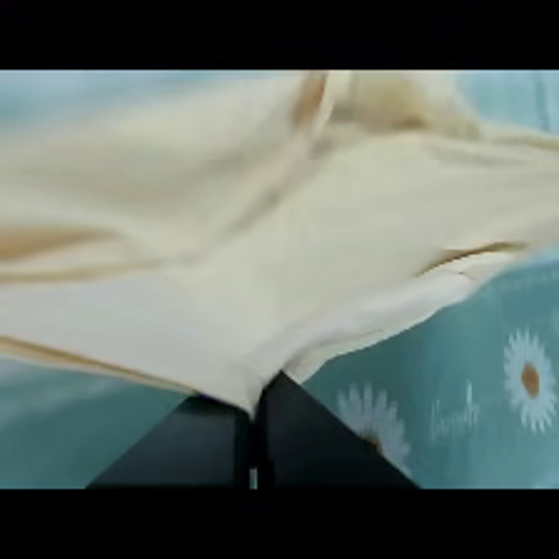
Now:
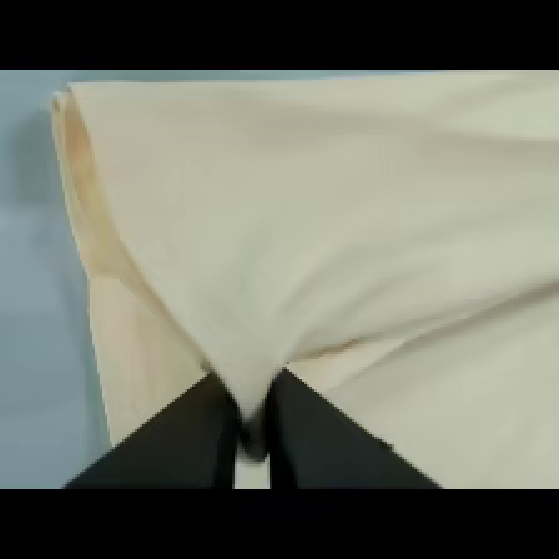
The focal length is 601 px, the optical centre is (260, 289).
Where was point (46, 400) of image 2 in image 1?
out of view
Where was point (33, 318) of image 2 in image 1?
out of view
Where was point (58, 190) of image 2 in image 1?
out of view
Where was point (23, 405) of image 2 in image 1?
out of view
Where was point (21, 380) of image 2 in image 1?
out of view
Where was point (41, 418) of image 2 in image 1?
out of view
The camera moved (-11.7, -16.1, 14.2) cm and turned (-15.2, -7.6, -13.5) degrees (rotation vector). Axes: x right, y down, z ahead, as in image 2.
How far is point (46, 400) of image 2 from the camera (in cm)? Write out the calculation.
Match in image 1: out of view, so can't triangulate
Depth ≈ 22.7 cm
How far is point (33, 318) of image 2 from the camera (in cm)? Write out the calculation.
Match in image 1: out of view, so can't triangulate
Depth ≈ 22.1 cm
